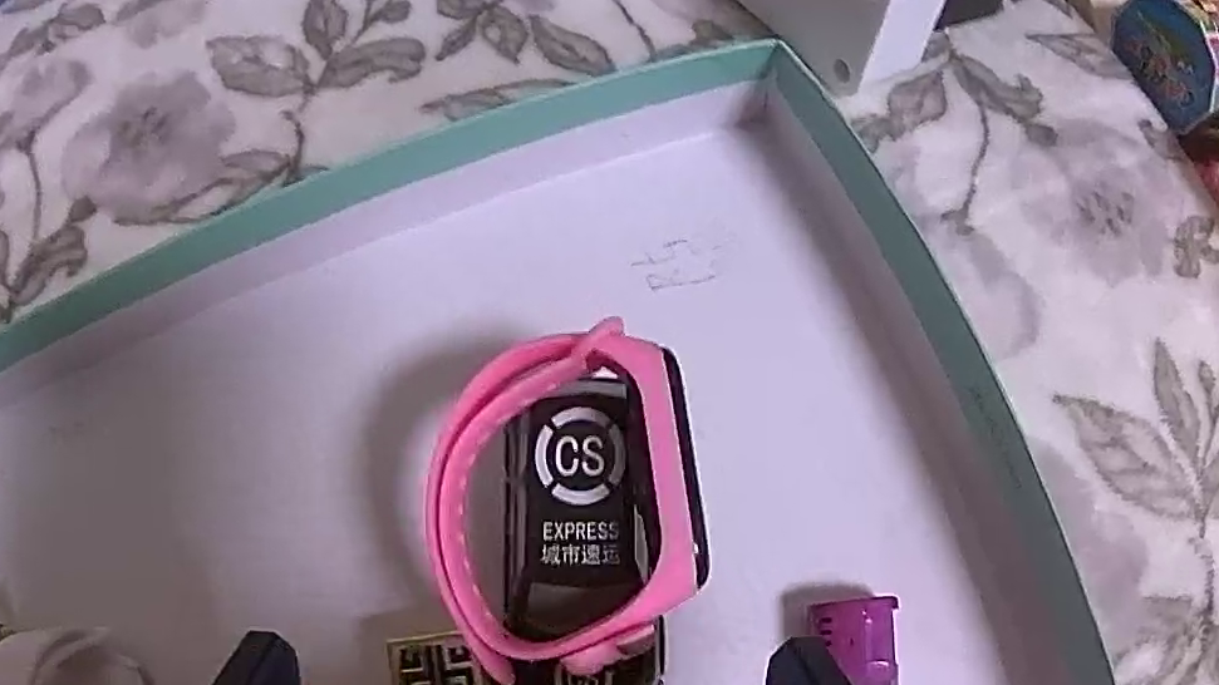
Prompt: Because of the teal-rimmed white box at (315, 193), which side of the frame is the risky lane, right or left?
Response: Left

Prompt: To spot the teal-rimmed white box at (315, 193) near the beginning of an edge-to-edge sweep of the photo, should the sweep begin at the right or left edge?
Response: Left

